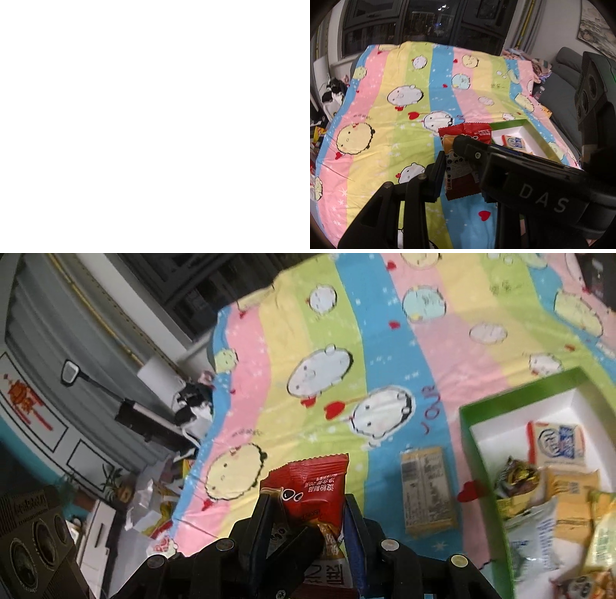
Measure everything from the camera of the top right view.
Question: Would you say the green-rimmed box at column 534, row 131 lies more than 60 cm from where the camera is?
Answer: no

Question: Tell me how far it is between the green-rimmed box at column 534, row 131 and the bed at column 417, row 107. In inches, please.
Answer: approximately 17.1 in

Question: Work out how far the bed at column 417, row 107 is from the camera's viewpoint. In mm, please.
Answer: approximately 411 mm

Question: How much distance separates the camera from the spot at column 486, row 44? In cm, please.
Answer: approximately 119.6 cm

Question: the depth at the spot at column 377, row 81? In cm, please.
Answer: approximately 41.5 cm

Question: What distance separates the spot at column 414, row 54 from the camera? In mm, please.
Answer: approximately 474 mm

